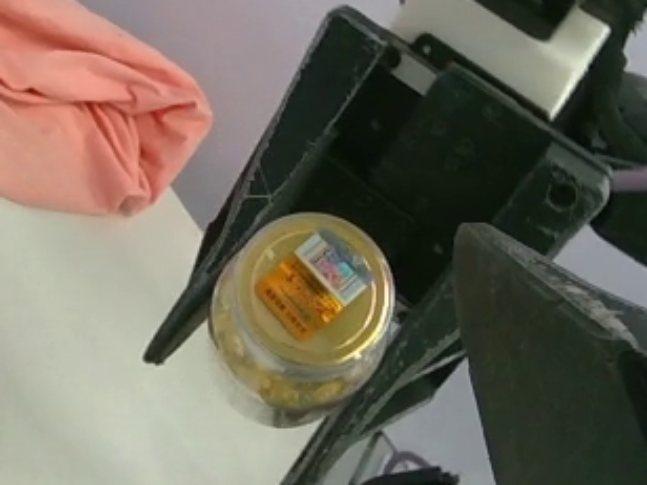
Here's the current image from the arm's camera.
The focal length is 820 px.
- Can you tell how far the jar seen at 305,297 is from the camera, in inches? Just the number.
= 7.8
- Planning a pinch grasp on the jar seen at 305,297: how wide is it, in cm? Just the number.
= 4.8
